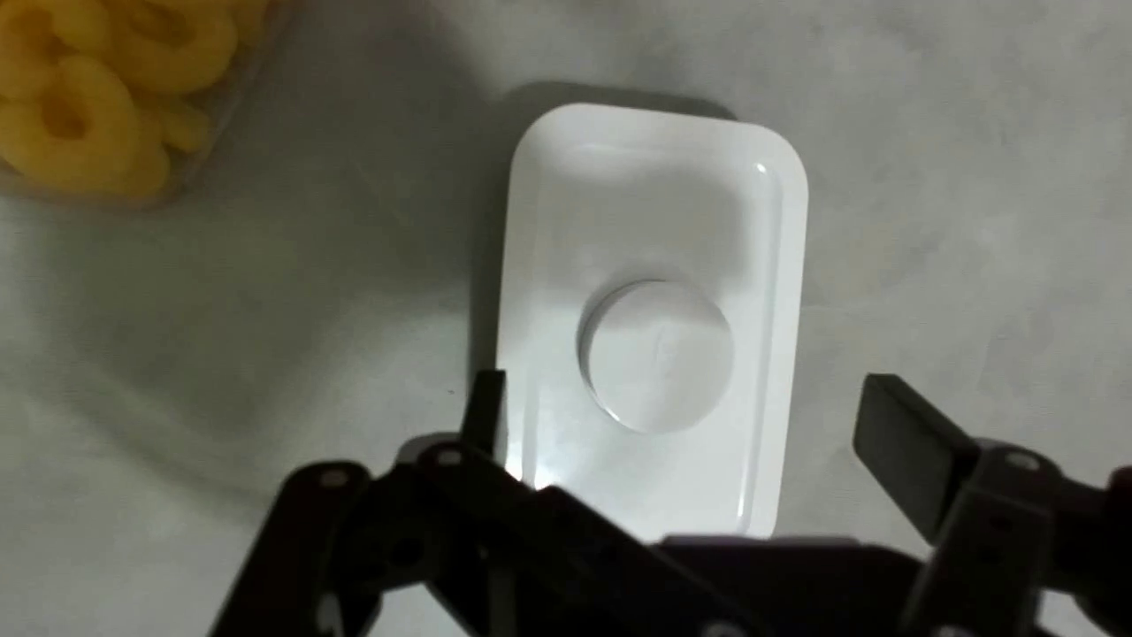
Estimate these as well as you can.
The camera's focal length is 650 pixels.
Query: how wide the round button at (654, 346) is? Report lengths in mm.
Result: 52 mm
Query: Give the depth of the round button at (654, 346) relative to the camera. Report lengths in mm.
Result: Somewhere near 213 mm.
